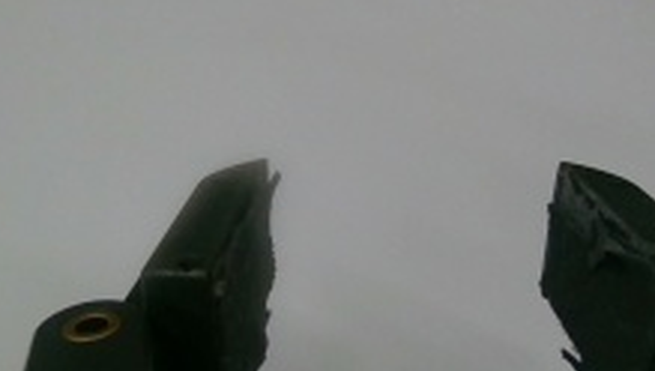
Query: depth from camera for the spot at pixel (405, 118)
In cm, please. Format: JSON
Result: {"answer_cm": 25.5}
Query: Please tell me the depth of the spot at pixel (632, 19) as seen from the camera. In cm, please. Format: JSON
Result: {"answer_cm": 32.7}
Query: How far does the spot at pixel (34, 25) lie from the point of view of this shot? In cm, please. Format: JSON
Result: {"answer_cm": 27.6}
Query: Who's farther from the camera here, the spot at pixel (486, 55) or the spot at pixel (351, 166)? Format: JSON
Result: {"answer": "spot at pixel (486, 55)"}
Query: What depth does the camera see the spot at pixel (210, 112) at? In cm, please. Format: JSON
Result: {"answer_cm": 24.6}
